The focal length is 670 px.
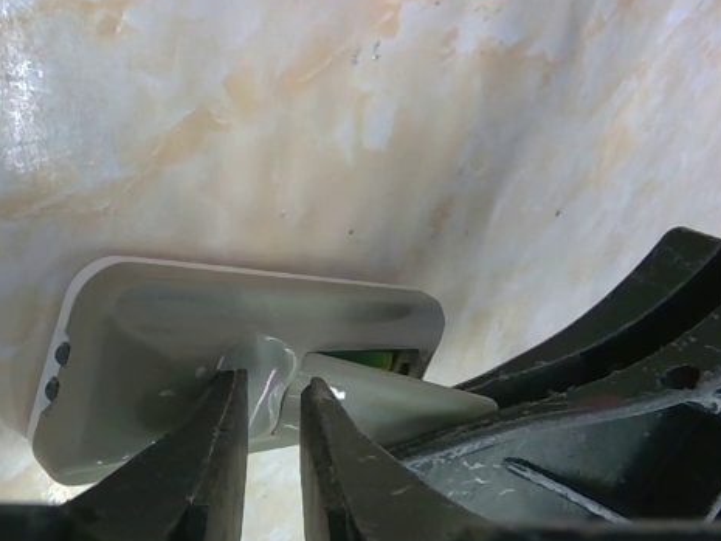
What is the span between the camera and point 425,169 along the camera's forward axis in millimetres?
208

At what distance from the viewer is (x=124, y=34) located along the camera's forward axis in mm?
114

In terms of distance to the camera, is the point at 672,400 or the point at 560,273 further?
the point at 560,273

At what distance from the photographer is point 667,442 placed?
185mm

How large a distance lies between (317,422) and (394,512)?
0.143 feet

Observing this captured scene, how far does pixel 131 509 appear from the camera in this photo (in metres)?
0.07

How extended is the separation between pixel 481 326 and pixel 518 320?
0.04 m

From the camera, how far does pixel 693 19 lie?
1.055 feet

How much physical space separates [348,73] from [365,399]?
0.259 feet

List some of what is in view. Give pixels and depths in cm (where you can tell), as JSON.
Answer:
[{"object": "green battery", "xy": [363, 355]}, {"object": "cover", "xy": [414, 400], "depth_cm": 17.3}]

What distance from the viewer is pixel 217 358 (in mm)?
143

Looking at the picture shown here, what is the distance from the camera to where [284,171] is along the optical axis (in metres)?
0.16

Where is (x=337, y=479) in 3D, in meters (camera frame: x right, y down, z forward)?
(-0.003, 0.028, 0.089)

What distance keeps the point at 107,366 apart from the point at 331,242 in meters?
0.08

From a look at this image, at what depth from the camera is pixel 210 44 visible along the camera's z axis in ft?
0.42

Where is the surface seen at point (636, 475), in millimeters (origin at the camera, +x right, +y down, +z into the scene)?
(72, 54, 185)

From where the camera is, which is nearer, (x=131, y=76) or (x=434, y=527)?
(x=434, y=527)

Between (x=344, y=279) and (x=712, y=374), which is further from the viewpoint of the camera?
(x=344, y=279)
